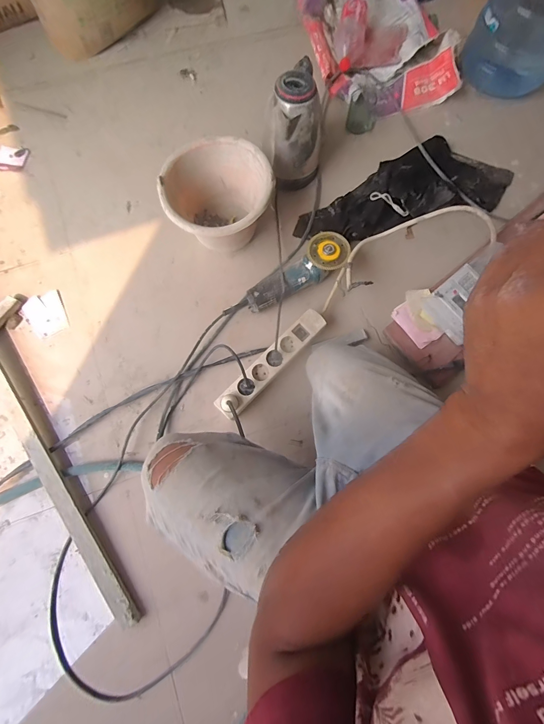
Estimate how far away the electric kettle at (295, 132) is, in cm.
83.5
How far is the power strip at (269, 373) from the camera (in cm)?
74.8
